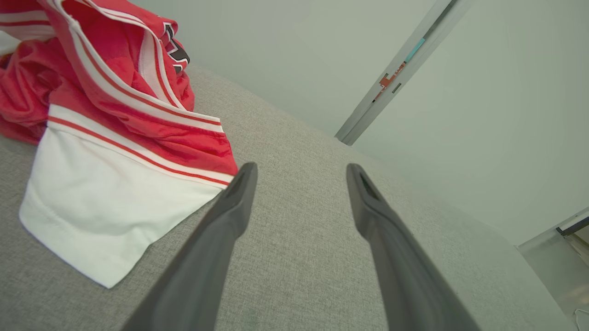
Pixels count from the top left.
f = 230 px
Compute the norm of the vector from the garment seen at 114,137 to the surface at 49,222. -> ~7.5 cm
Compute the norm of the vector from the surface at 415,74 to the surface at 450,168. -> ~39.1 cm
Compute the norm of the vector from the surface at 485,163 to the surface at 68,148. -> ~105.9 cm
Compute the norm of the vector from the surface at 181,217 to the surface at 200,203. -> ~2.0 cm
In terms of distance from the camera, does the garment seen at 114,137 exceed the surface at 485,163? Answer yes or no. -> no
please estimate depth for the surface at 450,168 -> ~81.5 cm
